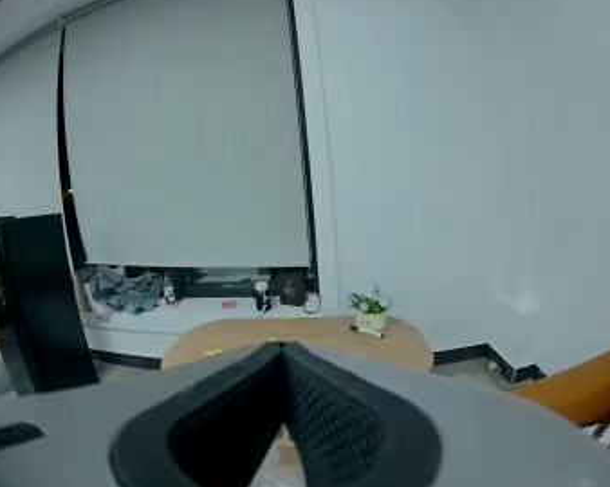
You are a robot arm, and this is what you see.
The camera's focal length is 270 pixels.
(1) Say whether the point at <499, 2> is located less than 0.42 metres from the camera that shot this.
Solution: No.
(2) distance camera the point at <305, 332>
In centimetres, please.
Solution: 113.6 centimetres.
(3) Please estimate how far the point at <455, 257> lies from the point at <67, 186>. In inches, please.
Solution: 100.5 inches.
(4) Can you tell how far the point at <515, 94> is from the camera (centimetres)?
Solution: 105.9 centimetres.
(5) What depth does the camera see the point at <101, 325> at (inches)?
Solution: 58.5 inches.
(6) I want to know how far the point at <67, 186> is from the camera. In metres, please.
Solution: 1.548 metres.
